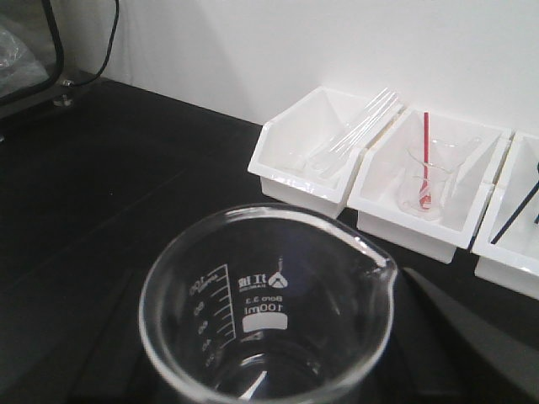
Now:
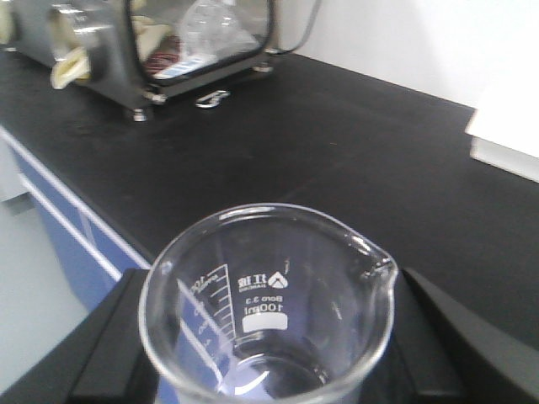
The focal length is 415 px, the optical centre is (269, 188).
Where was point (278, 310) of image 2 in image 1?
moved
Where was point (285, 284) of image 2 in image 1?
moved
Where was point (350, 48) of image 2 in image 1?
[163, 73]
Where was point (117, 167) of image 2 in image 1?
out of view
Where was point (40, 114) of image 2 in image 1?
out of view
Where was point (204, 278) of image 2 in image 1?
moved
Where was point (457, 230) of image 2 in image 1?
hidden
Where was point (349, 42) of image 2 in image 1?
[161, 67]
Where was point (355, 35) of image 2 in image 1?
[164, 59]
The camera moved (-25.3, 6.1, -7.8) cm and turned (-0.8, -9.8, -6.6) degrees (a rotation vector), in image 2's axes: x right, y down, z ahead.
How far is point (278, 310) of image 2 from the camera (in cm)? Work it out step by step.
Match in image 1: it moved, so can't triangulate
Depth by eye: about 13.7 cm
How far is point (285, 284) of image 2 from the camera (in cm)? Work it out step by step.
Match in image 1: it moved, so can't triangulate
Depth by eye: about 13.4 cm
